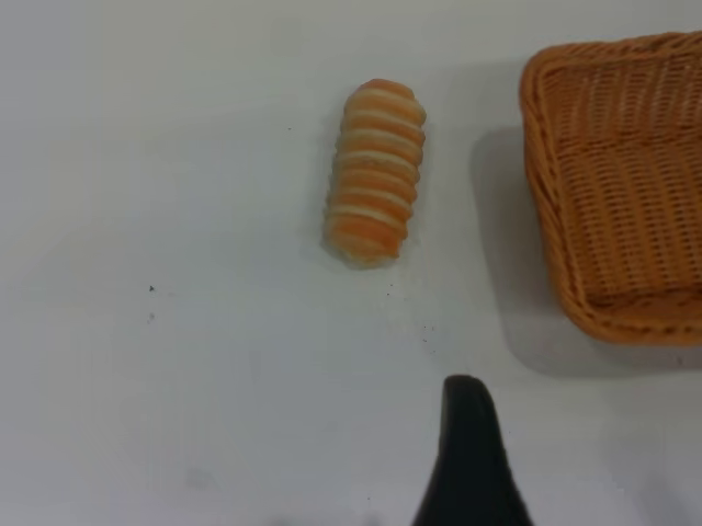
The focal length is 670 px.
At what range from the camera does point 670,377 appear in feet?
1.563

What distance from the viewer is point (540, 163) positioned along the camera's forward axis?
425mm

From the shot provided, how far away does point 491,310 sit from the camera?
48.4 centimetres

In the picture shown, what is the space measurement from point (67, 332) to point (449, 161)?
0.305 m

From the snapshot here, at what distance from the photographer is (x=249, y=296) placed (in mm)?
474

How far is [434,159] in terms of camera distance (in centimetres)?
52.9

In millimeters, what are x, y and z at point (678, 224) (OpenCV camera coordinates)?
(230, -34, 489)

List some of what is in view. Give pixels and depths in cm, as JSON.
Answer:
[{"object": "bread", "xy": [376, 171], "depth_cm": 47.6}, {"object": "white table", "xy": [163, 361], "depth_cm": 45.2}]

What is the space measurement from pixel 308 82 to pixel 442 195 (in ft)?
0.473

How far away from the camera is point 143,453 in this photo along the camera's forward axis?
429mm

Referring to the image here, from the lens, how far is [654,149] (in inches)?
20.11

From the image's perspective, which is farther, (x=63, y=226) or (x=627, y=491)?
(x=63, y=226)

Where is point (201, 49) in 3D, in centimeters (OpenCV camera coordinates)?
(-12.7, -18.0, 54.9)

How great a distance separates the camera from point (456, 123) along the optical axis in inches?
21.37

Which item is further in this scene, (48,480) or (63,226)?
(63,226)

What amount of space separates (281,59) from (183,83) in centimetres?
8.1

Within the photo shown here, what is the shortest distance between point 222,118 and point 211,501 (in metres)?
0.284

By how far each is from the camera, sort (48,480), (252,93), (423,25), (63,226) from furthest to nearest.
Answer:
1. (423,25)
2. (252,93)
3. (63,226)
4. (48,480)
